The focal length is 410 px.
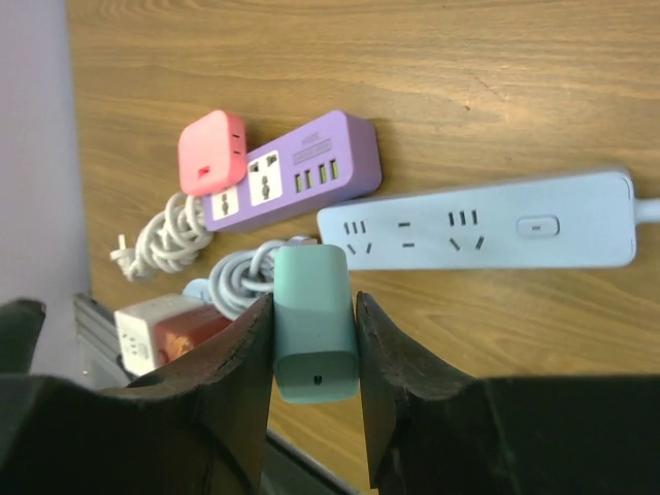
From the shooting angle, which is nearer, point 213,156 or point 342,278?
point 342,278

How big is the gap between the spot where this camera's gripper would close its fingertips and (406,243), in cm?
10.4

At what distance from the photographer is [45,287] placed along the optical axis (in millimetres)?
616

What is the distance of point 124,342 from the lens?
0.365 m

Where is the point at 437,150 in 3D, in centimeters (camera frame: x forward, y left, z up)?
(24.6, -6.4, 6.1)

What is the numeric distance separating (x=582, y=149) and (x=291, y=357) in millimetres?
178

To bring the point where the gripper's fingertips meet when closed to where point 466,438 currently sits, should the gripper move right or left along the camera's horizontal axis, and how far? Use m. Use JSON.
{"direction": "right", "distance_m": 0.018}

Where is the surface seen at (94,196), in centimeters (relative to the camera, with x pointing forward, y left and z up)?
(54.5, 32.1, 7.3)

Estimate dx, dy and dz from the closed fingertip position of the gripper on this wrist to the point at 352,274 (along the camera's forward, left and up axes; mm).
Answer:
(154, -20, 1)

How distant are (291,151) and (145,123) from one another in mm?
244

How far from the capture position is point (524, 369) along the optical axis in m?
0.240

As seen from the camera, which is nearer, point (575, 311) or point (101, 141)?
point (575, 311)

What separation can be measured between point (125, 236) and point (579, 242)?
1.630 ft

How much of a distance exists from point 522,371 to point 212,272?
23.5 centimetres

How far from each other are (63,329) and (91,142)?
12.80 inches

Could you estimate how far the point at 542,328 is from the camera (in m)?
0.229

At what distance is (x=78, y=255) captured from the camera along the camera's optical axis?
63.8 centimetres

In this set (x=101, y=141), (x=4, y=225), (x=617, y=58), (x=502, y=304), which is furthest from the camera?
(x=4, y=225)

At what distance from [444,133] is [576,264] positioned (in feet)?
0.342

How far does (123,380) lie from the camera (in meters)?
0.591

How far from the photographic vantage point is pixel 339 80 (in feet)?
0.911

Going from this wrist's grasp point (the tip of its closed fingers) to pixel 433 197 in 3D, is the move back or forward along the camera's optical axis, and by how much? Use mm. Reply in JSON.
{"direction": "forward", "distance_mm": 71}

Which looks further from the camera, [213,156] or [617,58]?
[213,156]

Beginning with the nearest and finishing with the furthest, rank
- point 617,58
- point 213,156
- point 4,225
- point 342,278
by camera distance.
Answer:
point 342,278, point 617,58, point 213,156, point 4,225

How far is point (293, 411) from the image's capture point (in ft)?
1.242

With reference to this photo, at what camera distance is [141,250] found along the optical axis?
0.380 m

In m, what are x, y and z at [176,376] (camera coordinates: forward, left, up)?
(0.077, 0.030, -0.024)
